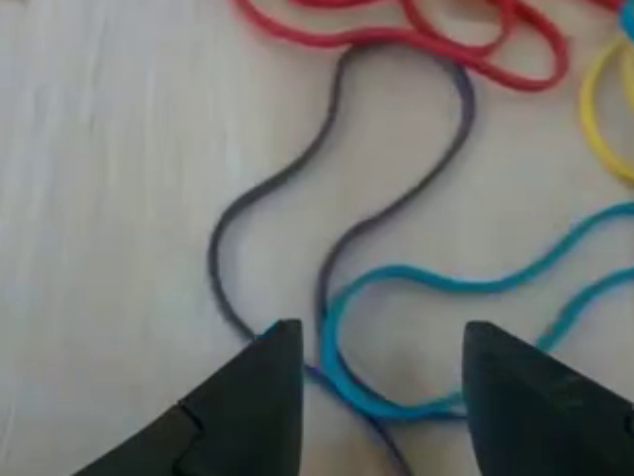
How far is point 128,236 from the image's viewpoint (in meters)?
0.12

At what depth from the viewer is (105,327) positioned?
0.388 feet

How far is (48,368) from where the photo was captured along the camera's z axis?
11.5cm

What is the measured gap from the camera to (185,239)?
12.5 cm

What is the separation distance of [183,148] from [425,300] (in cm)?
5.6

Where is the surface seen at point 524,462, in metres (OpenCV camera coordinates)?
(0.026, 0.028, 0.081)

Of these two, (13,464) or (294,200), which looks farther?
(294,200)

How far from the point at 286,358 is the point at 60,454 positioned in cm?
4.9

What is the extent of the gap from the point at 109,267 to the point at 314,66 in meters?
0.06

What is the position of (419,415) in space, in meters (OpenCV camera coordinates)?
(0.019, 0.034, 0.126)

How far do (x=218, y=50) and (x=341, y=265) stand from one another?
51mm

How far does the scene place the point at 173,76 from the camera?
132 mm

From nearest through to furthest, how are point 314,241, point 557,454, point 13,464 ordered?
point 557,454
point 13,464
point 314,241

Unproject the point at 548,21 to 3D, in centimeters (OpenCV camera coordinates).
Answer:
(5.4, -5.0, 15.3)

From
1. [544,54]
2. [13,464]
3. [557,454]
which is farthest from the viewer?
[544,54]

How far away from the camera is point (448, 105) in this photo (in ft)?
0.47

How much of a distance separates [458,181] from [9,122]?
8.9cm

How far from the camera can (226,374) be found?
0.275ft

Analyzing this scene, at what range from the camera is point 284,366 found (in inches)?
3.42

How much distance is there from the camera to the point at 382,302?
0.13 m

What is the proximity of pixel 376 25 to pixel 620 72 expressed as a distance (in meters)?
0.06

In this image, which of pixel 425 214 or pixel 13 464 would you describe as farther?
pixel 425 214
